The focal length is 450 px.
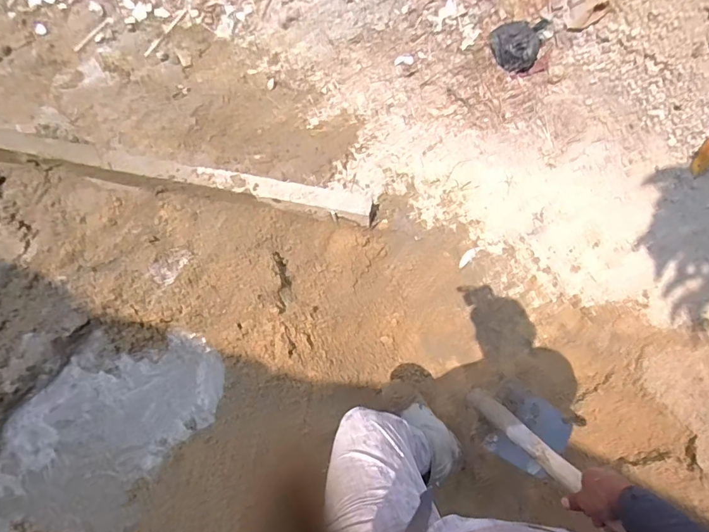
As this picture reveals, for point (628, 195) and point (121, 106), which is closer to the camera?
point (628, 195)

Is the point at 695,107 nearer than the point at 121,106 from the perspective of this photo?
Yes

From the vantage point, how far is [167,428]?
1.220 m

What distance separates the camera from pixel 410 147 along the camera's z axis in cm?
162.5

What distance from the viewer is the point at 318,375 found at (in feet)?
4.021

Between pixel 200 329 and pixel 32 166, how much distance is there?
989 mm

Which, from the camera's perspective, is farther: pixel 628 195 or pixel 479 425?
pixel 628 195

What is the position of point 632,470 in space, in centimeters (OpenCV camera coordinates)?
(72.9, 53.7, 107.9)

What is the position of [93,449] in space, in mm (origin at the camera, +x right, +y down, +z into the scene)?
(-679, 485, 1218)

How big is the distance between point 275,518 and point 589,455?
34.68 inches

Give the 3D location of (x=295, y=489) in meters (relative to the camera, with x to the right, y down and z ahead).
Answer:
(-0.144, 0.557, 1.102)

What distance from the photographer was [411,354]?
1.404 metres

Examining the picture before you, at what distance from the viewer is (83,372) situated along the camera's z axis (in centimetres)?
126.9

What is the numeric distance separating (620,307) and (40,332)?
1711 millimetres

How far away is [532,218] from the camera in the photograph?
1.489 metres

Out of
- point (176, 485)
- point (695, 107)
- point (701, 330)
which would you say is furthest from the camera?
point (695, 107)

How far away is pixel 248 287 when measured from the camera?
1289 millimetres

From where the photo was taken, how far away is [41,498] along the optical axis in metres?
1.179

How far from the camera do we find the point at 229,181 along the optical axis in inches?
58.85

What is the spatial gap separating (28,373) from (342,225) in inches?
37.75

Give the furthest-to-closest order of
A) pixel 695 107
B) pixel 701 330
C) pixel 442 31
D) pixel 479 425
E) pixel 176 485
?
pixel 442 31 → pixel 695 107 → pixel 701 330 → pixel 176 485 → pixel 479 425

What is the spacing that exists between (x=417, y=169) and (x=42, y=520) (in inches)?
57.67

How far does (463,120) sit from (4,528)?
179.2 cm
